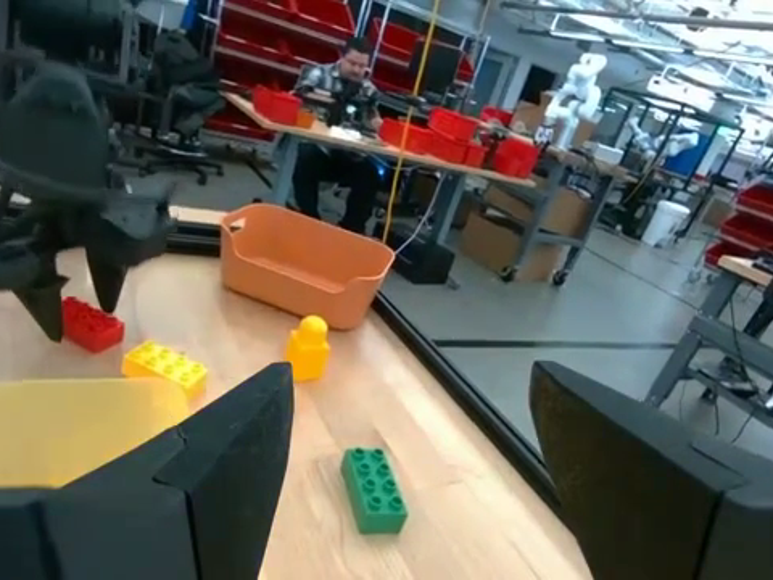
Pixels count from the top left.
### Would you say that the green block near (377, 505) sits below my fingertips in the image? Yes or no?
Yes.

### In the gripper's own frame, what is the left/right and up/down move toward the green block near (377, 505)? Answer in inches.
Right by 0.1in and down by 8.1in.

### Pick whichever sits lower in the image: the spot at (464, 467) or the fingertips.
The spot at (464, 467).

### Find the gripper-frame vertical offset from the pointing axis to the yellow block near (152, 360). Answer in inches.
Down by 5.6in.

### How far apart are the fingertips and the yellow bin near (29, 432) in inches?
11.8in.

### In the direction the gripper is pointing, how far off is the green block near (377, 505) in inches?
7.3in.

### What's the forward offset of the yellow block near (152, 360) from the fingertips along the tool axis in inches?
11.0in.

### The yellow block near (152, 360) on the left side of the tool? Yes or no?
Yes.

